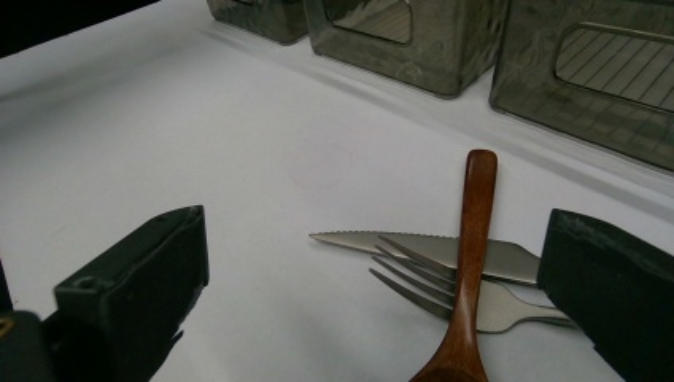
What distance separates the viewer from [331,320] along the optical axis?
146 mm

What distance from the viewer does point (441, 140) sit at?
0.681ft

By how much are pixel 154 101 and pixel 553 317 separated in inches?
12.77

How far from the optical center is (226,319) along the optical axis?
155 mm

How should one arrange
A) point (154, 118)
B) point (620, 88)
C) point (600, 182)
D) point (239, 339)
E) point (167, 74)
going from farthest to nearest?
point (167, 74)
point (154, 118)
point (620, 88)
point (600, 182)
point (239, 339)

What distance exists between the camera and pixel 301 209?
0.625 feet

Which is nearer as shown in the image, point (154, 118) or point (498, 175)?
point (498, 175)

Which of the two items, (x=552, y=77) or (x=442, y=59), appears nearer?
(x=552, y=77)

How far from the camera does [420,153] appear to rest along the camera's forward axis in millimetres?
203

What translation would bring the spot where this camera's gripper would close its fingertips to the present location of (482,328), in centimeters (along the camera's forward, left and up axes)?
(2.2, -4.8, -4.7)

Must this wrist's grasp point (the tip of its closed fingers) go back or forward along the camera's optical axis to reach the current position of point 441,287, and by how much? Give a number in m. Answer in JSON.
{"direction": "forward", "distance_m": 0.034}

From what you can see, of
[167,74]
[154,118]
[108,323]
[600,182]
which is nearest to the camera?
[108,323]

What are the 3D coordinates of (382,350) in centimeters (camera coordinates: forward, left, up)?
(13.4, -1.8, -6.2)

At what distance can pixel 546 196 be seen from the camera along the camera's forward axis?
0.168m

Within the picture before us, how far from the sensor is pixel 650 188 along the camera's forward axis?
0.531 ft

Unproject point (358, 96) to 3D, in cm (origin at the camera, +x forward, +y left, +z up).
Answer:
(25.4, -1.6, 6.9)

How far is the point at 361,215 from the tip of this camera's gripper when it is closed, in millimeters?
68

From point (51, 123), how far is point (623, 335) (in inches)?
15.79

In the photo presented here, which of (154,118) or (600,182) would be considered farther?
(154,118)

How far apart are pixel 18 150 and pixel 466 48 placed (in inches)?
13.95

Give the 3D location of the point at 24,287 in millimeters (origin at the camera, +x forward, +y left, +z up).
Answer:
(186, 169, -52)

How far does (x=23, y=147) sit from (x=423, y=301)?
0.339 metres

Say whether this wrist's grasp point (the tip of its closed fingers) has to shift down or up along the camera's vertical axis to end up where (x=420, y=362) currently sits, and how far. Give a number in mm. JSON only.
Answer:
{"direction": "down", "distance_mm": 58}

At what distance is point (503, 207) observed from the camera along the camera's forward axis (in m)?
0.169

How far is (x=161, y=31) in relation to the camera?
41.7 cm

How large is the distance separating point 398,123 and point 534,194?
92 mm

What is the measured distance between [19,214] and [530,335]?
0.303m
